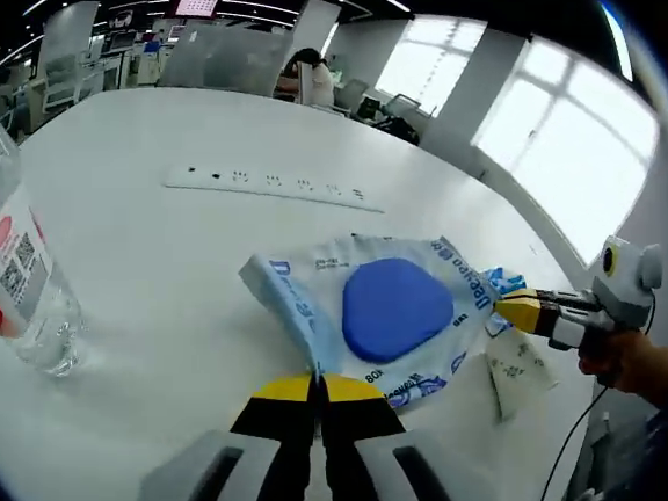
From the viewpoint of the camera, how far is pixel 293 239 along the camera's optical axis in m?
0.23

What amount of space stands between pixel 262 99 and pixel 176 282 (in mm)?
614

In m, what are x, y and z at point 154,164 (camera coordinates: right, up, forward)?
(-0.229, 0.114, 0.242)

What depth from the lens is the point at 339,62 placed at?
12.964 feet

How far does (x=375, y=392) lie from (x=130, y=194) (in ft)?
0.95

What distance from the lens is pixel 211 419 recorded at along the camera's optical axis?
10.7cm

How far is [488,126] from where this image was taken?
6.884 feet

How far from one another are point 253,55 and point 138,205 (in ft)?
2.67

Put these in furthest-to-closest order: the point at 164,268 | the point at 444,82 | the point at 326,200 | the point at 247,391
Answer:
the point at 444,82 → the point at 326,200 → the point at 164,268 → the point at 247,391

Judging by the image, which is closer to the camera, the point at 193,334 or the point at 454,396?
the point at 193,334

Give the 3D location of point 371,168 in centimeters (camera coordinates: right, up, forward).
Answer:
(6.6, 14.4, 41.6)

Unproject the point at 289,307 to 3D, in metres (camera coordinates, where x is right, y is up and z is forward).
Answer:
(-0.024, -0.030, 0.127)

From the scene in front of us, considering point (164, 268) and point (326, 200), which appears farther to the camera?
point (326, 200)

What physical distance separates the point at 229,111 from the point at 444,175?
1.774 ft

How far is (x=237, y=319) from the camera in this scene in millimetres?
159

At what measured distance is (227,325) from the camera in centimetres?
15.3

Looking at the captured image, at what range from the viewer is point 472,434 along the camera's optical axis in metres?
0.14

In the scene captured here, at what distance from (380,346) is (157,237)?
8.12 inches

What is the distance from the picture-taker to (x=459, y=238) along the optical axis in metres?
0.36

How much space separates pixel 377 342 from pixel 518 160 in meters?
2.60

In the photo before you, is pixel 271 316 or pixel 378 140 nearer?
pixel 271 316

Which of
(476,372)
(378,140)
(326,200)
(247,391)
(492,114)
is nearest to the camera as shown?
(247,391)

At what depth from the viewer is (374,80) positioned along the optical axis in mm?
3505
